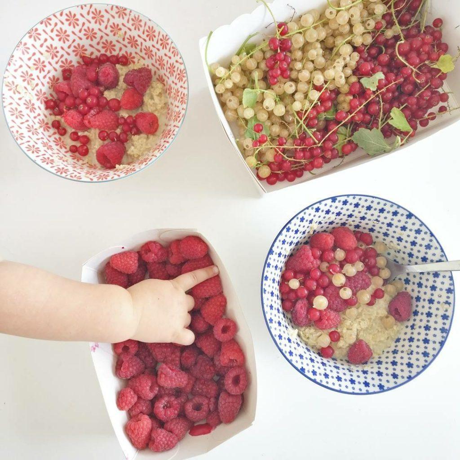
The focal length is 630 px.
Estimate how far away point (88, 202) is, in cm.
53.1
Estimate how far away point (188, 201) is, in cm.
52.9
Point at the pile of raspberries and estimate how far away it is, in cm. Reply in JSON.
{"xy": [175, 368], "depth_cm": 47.9}
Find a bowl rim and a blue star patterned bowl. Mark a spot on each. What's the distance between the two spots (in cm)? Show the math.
Bowl rim: at (270, 329), depth ≈ 45.4 cm
Blue star patterned bowl: at (418, 285), depth ≈ 49.3 cm
Difference across the image ≈ 12.3 cm
Depth difference = 49.3 − 45.4 = 3.9 cm
Straight-line distance = √(difference across the image² + depth difference²) = √(12.3² + 3.9²) = 12.9 cm
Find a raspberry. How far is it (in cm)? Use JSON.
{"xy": [139, 430], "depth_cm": 46.1}
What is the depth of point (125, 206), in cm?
52.9
